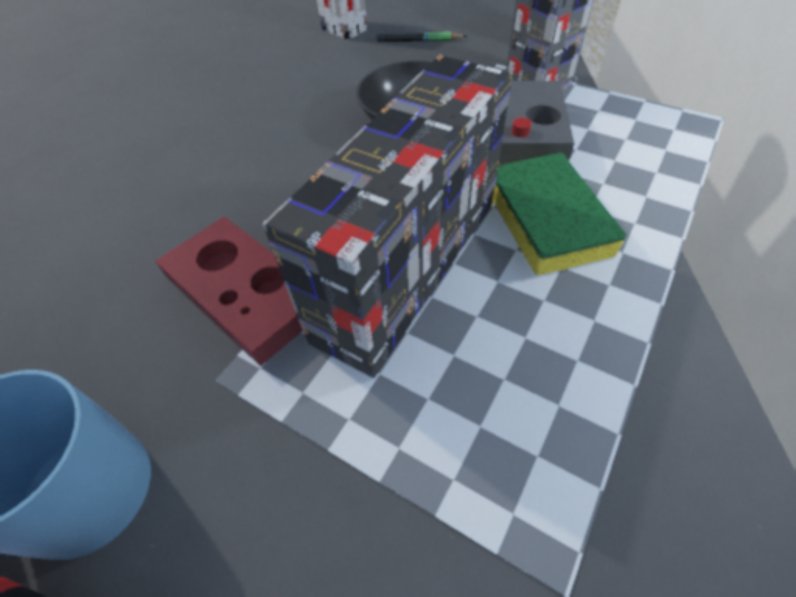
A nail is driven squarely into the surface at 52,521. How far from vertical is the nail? roughly 89 deg
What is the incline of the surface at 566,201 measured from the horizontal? roughly 0 deg
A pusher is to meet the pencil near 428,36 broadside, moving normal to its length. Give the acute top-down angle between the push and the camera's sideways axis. roughly 83 deg
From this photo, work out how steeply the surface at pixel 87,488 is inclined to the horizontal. roughly 89 deg
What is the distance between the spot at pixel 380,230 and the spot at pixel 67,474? roughly 20 centimeters
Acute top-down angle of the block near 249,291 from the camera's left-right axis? roughly 42 deg
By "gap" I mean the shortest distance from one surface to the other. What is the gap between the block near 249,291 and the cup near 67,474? roughly 9 centimeters
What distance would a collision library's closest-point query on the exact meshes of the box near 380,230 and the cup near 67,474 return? roughly 12 centimeters
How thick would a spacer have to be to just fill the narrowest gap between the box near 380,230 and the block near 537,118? roughly 5 centimeters
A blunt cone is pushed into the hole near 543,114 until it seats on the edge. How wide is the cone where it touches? roughly 3 centimeters
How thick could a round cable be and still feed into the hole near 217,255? roughly 3 centimeters
